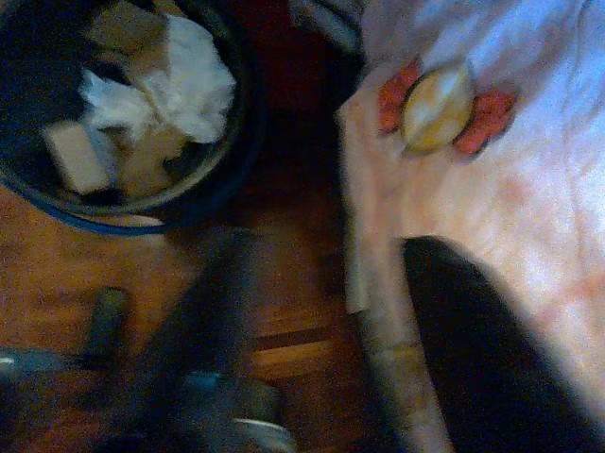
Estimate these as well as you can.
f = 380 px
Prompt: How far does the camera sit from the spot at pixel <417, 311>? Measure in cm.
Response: 9.0cm from the camera.

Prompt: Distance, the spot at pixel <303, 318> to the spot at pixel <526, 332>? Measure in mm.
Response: 628mm or so.

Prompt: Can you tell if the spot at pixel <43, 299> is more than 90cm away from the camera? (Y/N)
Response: N

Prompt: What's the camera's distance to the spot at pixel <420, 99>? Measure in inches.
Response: Roughly 10.0in.

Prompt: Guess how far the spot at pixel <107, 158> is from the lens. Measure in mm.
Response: It's about 463mm away.

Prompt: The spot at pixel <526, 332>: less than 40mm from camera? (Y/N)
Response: N

